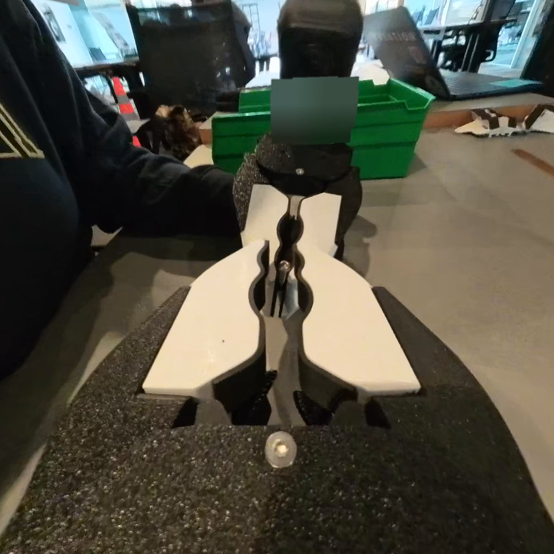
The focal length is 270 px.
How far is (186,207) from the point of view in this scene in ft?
0.977

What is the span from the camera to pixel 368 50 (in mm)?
2935

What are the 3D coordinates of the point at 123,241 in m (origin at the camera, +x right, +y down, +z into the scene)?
(-0.191, -0.045, 0.335)

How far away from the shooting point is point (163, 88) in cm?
122.0

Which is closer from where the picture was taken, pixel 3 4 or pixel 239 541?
pixel 239 541

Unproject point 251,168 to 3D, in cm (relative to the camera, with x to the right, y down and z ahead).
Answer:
(-1.9, -8.1, 19.5)

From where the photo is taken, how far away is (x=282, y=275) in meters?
0.151

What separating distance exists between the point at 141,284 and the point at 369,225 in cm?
25.6

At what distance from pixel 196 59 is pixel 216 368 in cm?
155.5

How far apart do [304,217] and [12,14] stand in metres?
0.284

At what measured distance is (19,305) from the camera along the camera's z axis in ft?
0.686

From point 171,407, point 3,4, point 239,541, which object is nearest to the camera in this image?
point 239,541

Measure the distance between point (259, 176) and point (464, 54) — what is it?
15.643 ft

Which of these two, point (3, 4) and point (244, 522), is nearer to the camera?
point (244, 522)

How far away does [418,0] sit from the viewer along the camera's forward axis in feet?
13.677

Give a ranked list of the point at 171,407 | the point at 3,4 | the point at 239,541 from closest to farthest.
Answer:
1. the point at 239,541
2. the point at 171,407
3. the point at 3,4

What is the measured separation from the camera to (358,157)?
0.369 metres

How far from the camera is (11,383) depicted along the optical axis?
8.13 inches

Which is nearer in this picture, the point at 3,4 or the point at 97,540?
the point at 97,540

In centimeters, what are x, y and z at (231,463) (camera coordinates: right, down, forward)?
(-0.8, 3.2, 4.8)

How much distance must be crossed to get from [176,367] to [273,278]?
93 mm

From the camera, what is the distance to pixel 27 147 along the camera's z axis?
207 mm

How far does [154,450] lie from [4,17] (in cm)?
33.7
